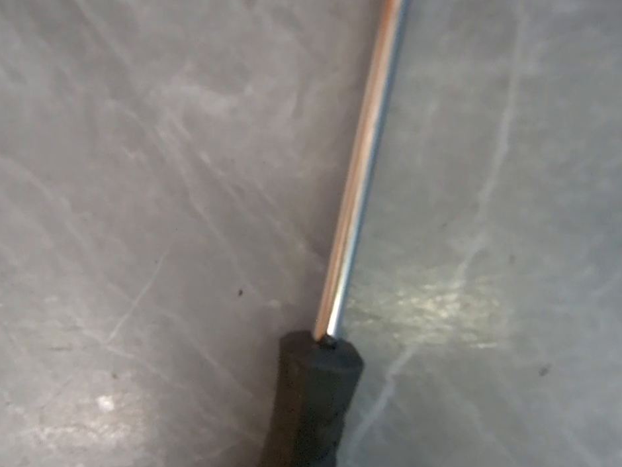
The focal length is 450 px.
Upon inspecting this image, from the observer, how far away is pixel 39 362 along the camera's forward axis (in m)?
0.082

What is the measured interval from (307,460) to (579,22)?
0.281 ft

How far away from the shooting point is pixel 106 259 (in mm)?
81

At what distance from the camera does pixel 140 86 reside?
7.9 cm

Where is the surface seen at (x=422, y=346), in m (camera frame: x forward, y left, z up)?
(0.088, -0.022, -0.021)

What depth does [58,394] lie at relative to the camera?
0.083m

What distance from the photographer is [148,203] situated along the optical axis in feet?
0.266

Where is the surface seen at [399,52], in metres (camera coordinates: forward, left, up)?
(0.083, -0.015, 0.029)

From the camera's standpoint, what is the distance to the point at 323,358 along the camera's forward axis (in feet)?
0.259

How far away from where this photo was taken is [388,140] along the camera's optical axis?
0.276 ft

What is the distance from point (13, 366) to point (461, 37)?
101mm

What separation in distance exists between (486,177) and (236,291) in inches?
1.97

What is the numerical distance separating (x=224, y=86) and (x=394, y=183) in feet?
0.113

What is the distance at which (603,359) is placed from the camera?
91 mm

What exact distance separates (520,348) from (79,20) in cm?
9.9

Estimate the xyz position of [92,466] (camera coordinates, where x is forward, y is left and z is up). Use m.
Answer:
(0.085, 0.046, -0.045)

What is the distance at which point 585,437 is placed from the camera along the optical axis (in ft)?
0.303

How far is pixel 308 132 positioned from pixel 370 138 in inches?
0.44
